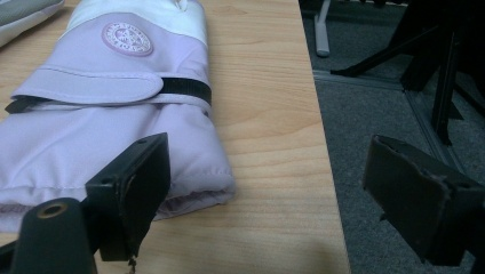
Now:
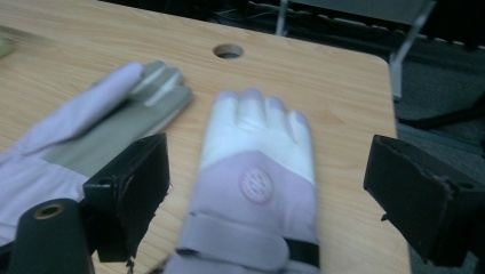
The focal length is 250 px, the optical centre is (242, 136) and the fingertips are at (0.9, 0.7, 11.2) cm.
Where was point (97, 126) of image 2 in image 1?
out of view
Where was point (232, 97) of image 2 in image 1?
out of view
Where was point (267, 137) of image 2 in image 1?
[145, 4]
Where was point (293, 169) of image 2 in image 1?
[179, 31]
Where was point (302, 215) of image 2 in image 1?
[189, 64]
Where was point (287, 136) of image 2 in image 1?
[172, 5]
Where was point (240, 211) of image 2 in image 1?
[106, 62]
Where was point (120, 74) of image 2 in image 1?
out of view
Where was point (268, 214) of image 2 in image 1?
[145, 64]
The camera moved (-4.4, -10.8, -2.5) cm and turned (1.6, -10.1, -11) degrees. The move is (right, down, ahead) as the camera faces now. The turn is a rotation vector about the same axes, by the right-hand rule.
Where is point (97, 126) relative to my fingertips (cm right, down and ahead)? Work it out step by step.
Match in image 1: out of view, so can't triangulate
Estimated depth ≈ 24.3 cm
Right of the camera = (x - centre x) · depth / focal length = (97 - 242) · 24.3 / 250 = -14.1 cm
Down from the camera = (y - centre y) · depth / focal length = (126 - 136) · 24.3 / 250 = -1.0 cm
Offset = (right, down, depth) - fingertips = (-14.1, -1.0, 24.3) - (0.9, 0.7, 11.2) = (-15.0, -1.7, 13.1) cm
Between the fingers? no
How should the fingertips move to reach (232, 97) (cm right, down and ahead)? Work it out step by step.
Match in image 1: out of view, so can't triangulate
Estimated depth ≈ 27.5 cm
Right of the camera = (x - centre x) · depth / focal length = (232 - 242) · 27.5 / 250 = -1.1 cm
Down from the camera = (y - centre y) · depth / focal length = (97 - 136) · 27.5 / 250 = -4.3 cm
Offset = (right, down, depth) - fingertips = (-1.1, -4.3, 27.5) - (0.9, 0.7, 11.2) = (-2.0, -5.0, 16.3) cm
Between the fingers? no
